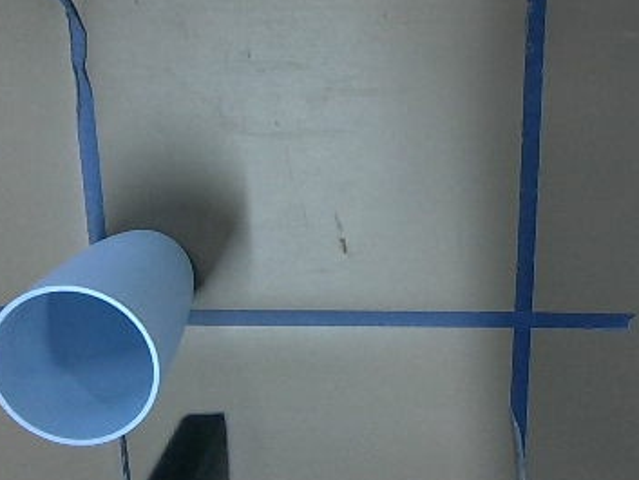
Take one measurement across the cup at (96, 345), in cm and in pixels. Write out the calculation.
Real span ≈ 11.2 cm
Edges: (7, 413), (193, 274)
Span in the image = sqrt((193 - 7)^2 + (413 - 274)^2) = 232 px
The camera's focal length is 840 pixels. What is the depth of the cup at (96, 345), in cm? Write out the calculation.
Depth = focal length * real span / span in the image = 840 * 11.2 / 232 = 40.6 cm
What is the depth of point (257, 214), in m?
0.467
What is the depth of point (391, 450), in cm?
50.3
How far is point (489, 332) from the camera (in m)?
0.483
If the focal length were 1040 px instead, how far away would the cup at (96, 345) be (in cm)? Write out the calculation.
Depth = focal length * real span / span in the image = 1040 * 11.2 / 232 = 50.2 cm
